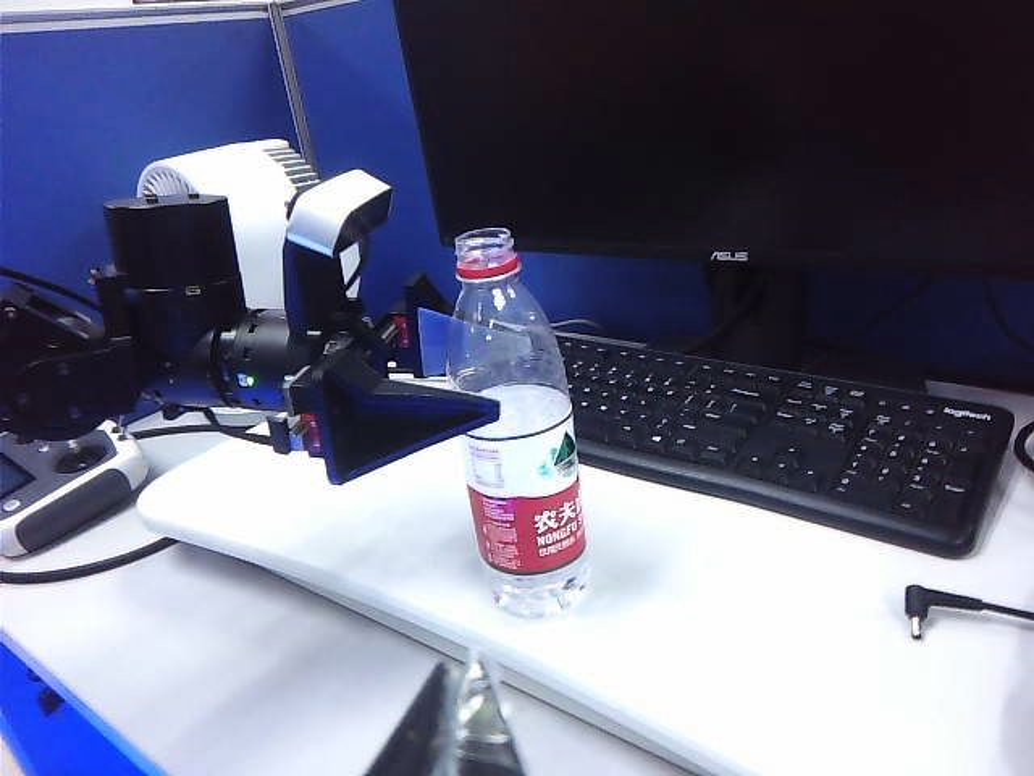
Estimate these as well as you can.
> Before the grasp: does the bottle fit within a 10 cm grip aperture?
yes
> What distance is the bottle from the camera at?
around 37.8 cm
> Q: distance between the handheld controller at [57, 485] and the bottle at [521, 469]?
around 51.7 cm
